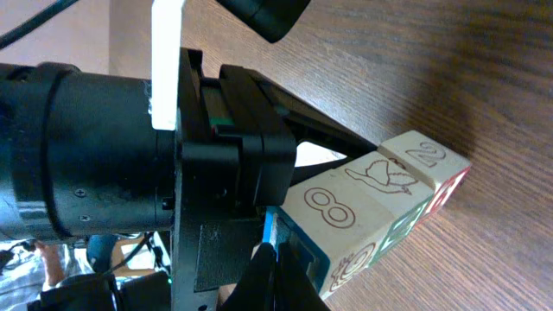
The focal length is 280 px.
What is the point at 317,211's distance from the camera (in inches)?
3.73

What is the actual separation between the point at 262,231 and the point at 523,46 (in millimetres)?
126

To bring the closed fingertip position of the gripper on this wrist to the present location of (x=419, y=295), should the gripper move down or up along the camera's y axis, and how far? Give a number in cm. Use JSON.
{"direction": "down", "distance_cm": 4.1}

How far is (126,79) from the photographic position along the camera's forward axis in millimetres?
102

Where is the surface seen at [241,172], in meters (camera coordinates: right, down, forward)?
(-0.008, 0.005, 0.073)

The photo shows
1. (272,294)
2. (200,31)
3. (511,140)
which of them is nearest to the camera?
(272,294)

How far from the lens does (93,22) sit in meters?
0.605

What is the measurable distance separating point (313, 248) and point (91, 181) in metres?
0.071

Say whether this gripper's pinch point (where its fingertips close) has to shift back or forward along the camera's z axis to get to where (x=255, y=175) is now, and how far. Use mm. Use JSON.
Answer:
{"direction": "back", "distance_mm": 19}

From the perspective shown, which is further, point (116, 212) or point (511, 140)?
point (511, 140)

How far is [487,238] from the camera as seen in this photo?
12.5cm

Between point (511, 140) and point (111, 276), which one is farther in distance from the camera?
point (111, 276)

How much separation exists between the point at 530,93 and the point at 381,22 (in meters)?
0.078

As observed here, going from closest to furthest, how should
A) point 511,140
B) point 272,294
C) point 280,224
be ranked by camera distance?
point 272,294
point 280,224
point 511,140

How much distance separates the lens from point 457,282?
0.136 m

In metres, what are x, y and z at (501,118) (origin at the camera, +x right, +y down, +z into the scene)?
(0.097, -0.015, 0.118)

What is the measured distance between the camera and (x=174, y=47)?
0.074 metres

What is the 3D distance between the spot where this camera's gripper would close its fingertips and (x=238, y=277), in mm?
14

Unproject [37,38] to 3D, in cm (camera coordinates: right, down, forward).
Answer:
(-48.1, -23.6, 56.5)

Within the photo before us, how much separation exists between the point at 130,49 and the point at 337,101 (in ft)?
1.602

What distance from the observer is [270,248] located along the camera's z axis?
0.086 m

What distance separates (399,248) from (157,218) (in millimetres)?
130

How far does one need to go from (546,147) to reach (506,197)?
0.080 feet

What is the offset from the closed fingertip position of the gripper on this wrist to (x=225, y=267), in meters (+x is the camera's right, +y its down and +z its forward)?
(-0.016, 0.002, -0.005)

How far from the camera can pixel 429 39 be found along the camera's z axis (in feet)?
0.448

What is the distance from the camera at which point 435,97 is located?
0.137 m

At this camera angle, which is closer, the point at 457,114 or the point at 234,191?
the point at 234,191
